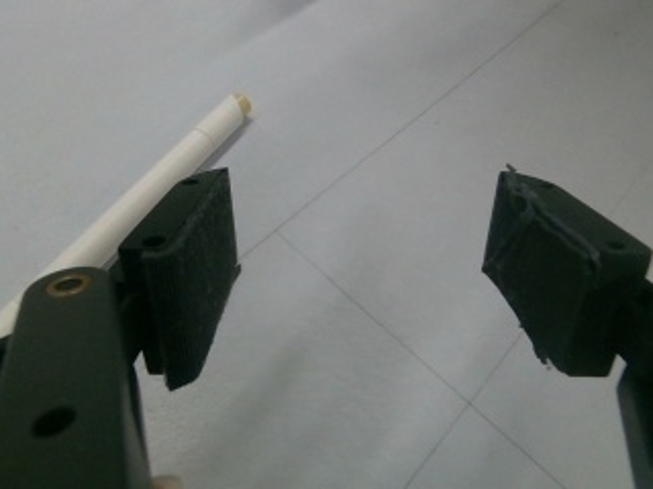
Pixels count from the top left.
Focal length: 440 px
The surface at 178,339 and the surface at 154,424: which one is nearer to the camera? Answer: the surface at 178,339
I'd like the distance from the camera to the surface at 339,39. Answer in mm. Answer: 234 mm
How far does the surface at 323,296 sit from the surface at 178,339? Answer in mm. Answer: 81 mm
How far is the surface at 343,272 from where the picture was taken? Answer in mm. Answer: 165 mm
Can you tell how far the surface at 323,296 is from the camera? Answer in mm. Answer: 160 mm
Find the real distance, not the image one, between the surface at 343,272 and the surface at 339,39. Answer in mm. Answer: 137 mm
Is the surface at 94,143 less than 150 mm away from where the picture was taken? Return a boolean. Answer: false
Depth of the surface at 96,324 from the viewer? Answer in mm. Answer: 68 mm
